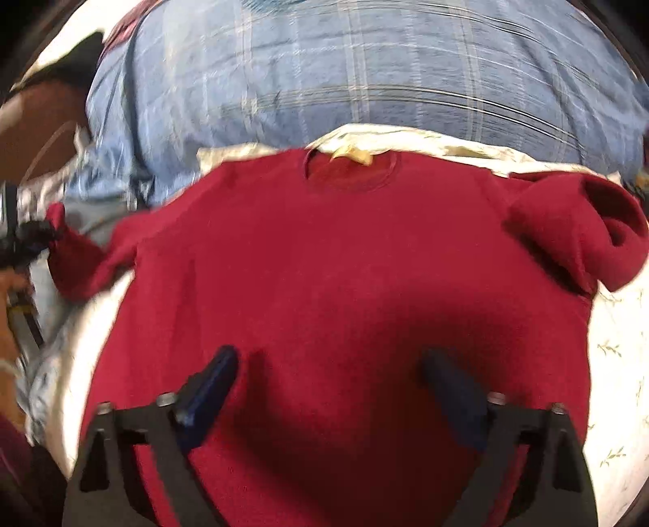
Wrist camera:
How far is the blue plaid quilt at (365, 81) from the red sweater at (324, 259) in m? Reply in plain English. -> My estimate is 0.26 m.
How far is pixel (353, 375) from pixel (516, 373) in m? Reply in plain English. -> My estimate is 0.08 m.
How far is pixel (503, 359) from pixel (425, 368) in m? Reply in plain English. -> My estimate is 0.04 m.
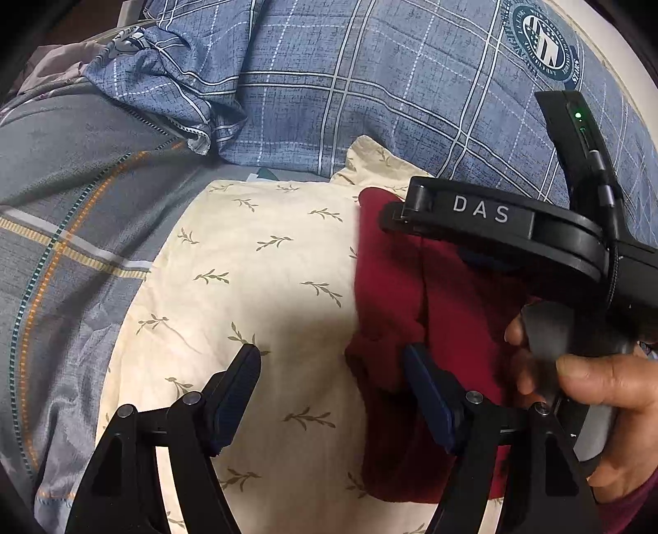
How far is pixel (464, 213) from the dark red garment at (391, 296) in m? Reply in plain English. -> My estimate is 0.07 m.
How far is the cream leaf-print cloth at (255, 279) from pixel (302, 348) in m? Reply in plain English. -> My estimate is 0.05 m.
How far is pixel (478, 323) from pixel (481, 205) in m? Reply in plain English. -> My estimate is 0.08 m.
